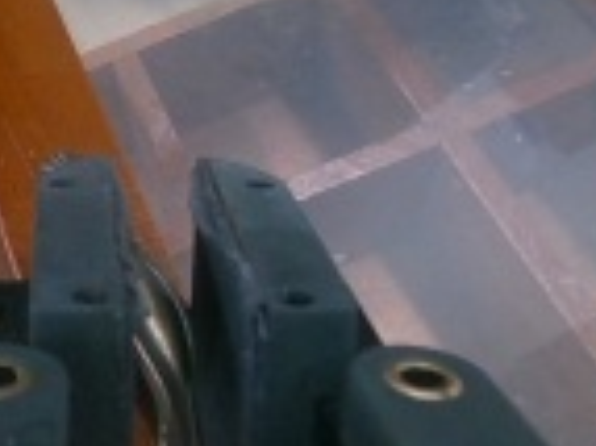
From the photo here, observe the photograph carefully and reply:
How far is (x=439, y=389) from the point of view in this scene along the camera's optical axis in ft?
0.250

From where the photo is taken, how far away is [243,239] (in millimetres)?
88

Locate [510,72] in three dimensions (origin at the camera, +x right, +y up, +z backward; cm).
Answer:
(5.1, 3.8, -24.3)

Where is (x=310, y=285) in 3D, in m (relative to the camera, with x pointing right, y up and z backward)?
(0.001, -0.005, -0.082)

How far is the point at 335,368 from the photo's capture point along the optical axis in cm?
8.1

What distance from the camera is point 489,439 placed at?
69 mm

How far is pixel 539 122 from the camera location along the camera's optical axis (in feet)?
0.771

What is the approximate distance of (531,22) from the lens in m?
0.262

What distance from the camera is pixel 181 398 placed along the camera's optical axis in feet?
0.324

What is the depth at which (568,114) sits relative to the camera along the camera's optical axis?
24.2 cm

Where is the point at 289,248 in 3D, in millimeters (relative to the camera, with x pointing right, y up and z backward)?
(-1, -2, -87)

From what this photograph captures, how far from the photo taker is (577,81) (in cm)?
25.2
